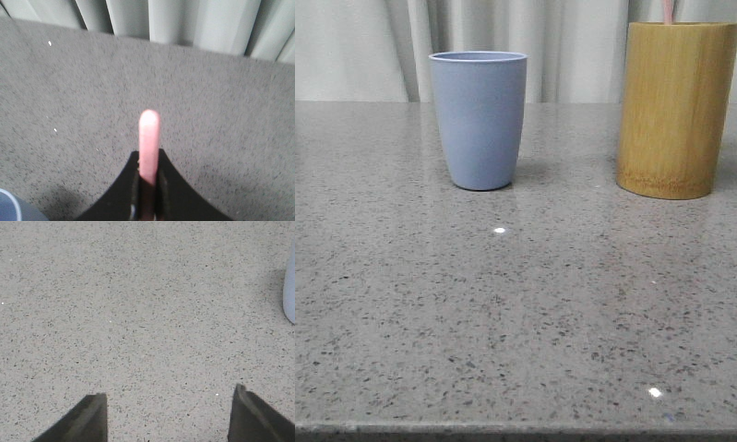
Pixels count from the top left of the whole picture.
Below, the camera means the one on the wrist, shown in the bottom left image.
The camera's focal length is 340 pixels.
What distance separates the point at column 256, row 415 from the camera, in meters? About 0.095 meters from the camera.
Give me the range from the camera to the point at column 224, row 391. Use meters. I'd estimate 0.329 meters.
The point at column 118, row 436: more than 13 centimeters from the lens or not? yes
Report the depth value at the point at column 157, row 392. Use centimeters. Depth: 33.5 centimeters.
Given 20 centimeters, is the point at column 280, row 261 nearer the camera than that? no
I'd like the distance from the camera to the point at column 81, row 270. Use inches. That's 17.5 inches.
